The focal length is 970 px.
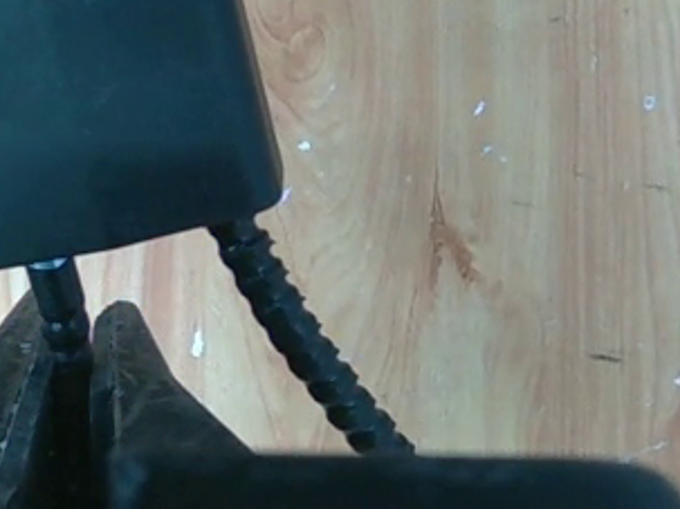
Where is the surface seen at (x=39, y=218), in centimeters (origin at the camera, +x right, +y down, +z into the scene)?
(-2.9, -0.3, 8.9)

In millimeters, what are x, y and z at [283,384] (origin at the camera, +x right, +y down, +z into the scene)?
(-16, 35, 264)

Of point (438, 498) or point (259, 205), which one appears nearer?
point (438, 498)

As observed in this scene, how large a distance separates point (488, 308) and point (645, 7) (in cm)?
8.5

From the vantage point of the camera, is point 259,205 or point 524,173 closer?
point 259,205

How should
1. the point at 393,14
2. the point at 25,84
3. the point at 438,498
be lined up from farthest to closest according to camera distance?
the point at 393,14 → the point at 25,84 → the point at 438,498

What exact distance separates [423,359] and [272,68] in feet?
0.283

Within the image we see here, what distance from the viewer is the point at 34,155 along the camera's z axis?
87mm

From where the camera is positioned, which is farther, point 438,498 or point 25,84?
point 25,84

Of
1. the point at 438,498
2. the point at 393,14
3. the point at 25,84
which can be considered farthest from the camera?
the point at 393,14

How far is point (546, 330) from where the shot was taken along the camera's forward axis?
26.3cm

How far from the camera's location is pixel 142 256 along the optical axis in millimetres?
262

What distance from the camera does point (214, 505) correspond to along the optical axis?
34 millimetres

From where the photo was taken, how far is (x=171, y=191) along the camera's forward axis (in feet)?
0.292

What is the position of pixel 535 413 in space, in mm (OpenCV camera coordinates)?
(47, 40, 264)

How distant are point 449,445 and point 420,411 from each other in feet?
0.036

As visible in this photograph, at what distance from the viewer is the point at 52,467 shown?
94 millimetres

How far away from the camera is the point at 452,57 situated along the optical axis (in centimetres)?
26.0

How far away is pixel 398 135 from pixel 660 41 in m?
0.067

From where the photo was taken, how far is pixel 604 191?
0.261 meters

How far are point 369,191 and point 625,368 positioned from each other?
0.251 feet

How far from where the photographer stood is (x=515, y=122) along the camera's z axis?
0.855 ft
